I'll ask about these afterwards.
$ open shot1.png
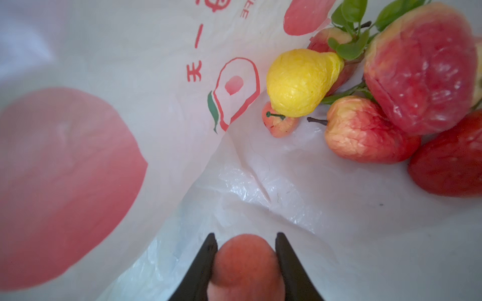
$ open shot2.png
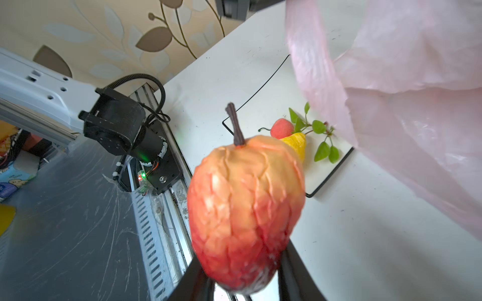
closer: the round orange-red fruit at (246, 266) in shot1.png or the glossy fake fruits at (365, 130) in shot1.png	the round orange-red fruit
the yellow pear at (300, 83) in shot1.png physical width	5.4 centimeters
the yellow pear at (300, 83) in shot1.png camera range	14.0 centimeters
